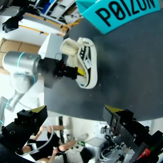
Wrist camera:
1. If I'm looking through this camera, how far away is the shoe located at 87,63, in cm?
30.0 cm
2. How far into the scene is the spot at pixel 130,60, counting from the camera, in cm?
22.0 cm
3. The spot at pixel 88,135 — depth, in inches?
43.6 in
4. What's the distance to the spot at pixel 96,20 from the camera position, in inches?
9.2 in
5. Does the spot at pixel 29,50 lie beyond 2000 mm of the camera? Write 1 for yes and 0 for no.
0
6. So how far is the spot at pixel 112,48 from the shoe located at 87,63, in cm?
12.6 cm
